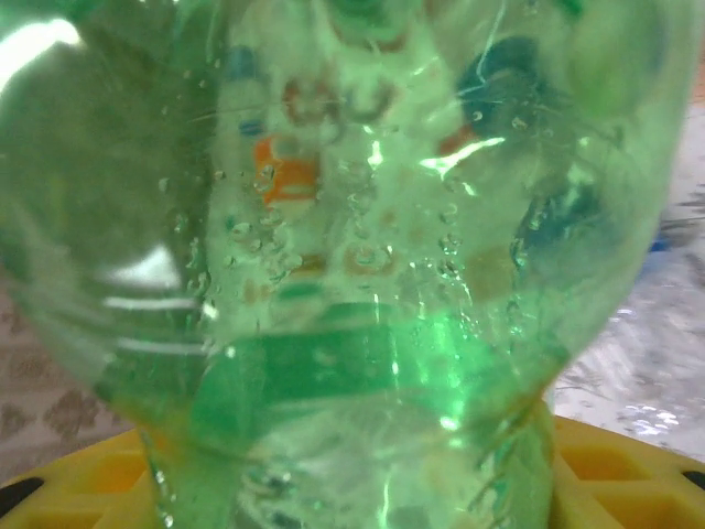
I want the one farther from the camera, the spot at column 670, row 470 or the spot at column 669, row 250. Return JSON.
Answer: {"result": "spot at column 669, row 250"}
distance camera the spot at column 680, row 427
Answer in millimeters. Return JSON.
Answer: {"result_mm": 227}
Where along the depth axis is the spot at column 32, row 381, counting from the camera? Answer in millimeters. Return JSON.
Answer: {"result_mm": 590}
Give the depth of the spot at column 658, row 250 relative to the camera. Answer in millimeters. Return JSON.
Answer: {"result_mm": 240}
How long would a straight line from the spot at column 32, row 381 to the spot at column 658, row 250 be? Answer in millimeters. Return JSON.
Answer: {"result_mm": 731}
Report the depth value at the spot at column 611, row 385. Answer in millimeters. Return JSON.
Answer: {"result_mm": 252}
